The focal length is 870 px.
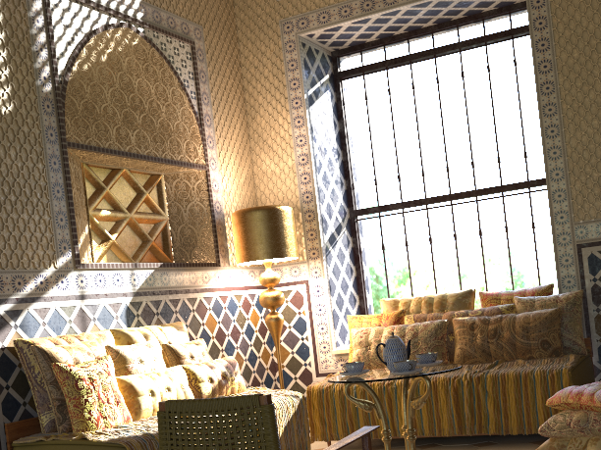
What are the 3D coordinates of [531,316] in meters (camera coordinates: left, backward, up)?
(-2.40, -8.95, -0.95)

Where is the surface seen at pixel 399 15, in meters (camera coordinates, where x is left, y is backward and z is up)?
(-1.19, -10.79, 2.51)

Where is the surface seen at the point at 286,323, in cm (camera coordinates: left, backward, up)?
(18, -1105, -125)

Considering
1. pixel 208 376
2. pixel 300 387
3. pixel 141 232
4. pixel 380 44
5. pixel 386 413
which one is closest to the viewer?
pixel 208 376

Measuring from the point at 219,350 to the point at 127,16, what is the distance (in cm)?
377

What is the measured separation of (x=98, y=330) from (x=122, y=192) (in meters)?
1.77

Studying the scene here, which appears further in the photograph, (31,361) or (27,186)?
(27,186)

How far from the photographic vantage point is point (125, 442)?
6419 millimetres

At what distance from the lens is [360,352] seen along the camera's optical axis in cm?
971

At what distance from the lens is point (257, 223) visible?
1000cm

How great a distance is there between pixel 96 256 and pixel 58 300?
1.04 meters

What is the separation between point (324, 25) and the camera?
431 inches

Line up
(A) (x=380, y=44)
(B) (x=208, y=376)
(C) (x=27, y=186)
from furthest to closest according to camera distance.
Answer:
(A) (x=380, y=44) → (B) (x=208, y=376) → (C) (x=27, y=186)

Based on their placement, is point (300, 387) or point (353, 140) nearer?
point (300, 387)

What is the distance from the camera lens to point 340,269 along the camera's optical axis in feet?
36.9

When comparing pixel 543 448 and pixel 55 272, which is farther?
pixel 55 272

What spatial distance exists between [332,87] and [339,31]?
89cm

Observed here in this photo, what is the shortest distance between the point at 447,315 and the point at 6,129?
493cm

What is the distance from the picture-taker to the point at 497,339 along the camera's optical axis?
29.5 feet

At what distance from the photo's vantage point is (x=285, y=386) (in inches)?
434

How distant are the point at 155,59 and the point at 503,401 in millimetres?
5216

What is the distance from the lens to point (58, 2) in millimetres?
8535

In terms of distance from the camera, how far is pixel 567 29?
9606mm
